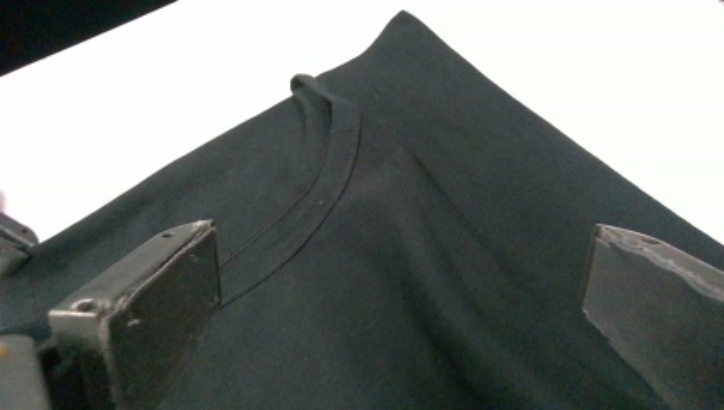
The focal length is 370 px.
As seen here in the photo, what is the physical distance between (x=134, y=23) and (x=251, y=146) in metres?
0.227

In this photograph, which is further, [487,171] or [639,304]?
[487,171]

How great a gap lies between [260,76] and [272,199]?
11.7 centimetres

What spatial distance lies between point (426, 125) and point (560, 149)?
0.080m

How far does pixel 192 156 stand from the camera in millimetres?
251

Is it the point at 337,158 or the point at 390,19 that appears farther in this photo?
the point at 390,19

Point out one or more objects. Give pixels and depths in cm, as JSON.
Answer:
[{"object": "ribbed collar", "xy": [330, 163], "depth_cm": 23.1}]

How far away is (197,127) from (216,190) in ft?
0.205

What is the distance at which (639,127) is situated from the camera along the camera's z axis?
0.215 meters

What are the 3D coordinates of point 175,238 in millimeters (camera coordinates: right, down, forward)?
(-40, 7, 80)

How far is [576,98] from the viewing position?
0.232m

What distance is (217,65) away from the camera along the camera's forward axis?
11.83 inches

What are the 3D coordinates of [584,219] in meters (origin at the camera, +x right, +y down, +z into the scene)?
(0.114, 0.007, 0.188)

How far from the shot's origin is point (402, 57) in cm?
27.4

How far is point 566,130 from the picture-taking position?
22.1 cm

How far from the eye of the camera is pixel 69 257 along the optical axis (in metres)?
0.219

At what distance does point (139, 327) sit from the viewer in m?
0.061

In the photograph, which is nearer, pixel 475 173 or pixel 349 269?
pixel 349 269
